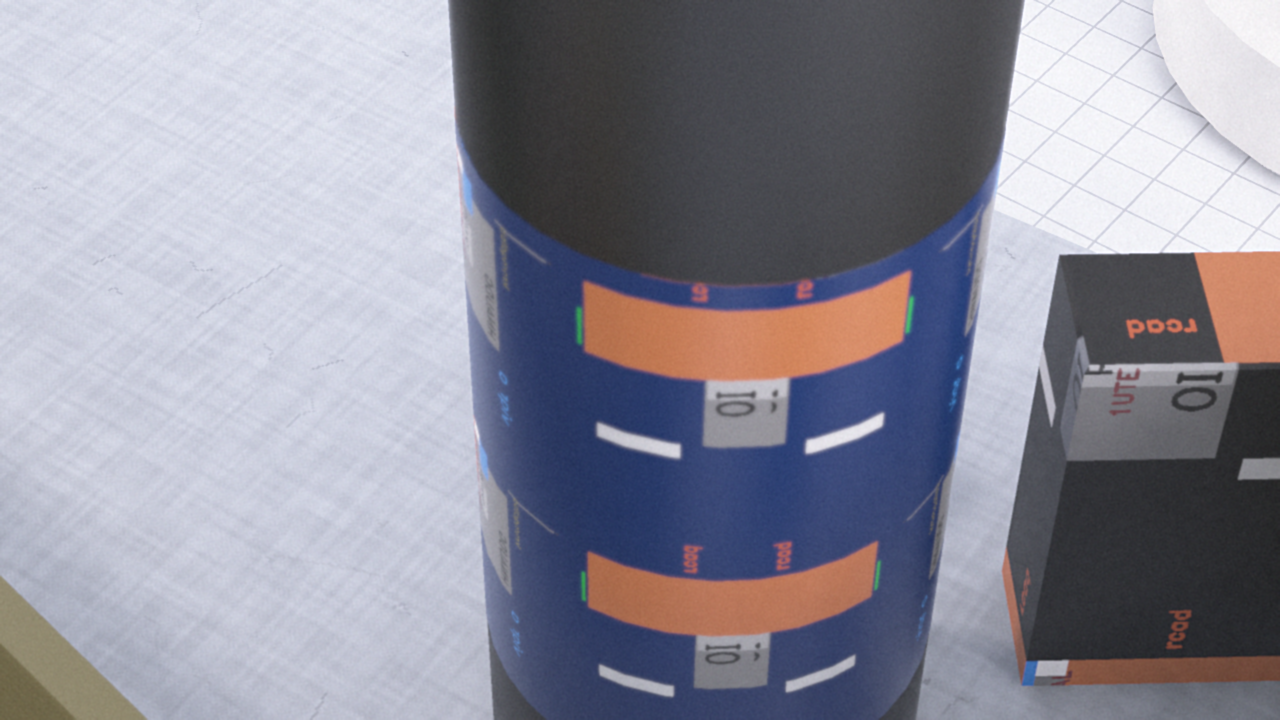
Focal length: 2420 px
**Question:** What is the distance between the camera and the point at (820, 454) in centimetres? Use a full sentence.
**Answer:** The estimated depth of the point at (820, 454) from the camera is 33.4 cm.

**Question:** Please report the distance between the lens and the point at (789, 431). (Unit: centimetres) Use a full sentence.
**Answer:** The camera sees the point at (789, 431) at a depth of 32.9 cm.

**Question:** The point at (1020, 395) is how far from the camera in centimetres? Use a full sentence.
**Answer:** The point at (1020, 395) sits 50.0 cm from the camera.

